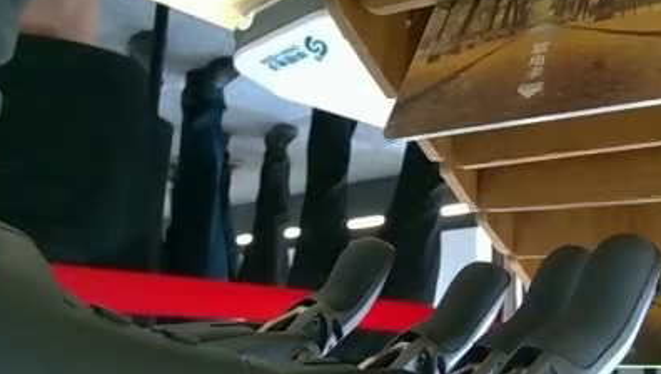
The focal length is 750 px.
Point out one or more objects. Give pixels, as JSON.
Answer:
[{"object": "room key card", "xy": [544, 45]}]

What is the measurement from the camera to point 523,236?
0.27m

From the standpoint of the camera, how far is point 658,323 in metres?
0.23

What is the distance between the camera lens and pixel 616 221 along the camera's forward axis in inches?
9.98

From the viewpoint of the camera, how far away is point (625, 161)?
22.1cm

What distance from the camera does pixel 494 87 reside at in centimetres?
14.4

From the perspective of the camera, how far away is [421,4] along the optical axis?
18.0 centimetres

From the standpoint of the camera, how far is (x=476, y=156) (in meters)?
0.23
